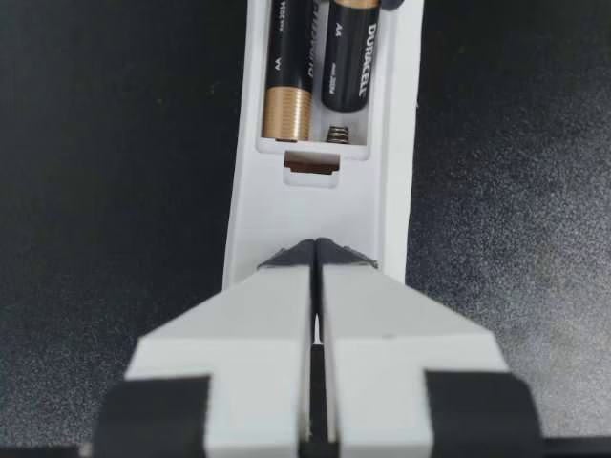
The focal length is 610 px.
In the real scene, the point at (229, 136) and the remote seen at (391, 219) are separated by 5.7 centimeters, point to point.
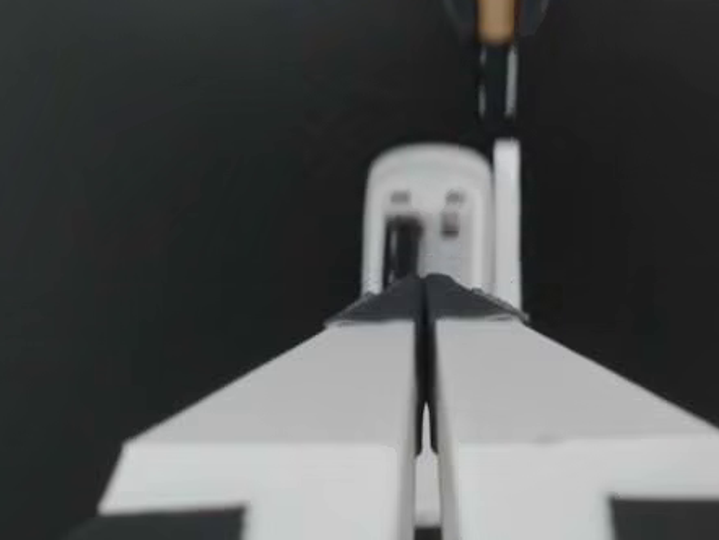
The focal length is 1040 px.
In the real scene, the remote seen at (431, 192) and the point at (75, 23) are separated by 17.5 centimeters, point to point.
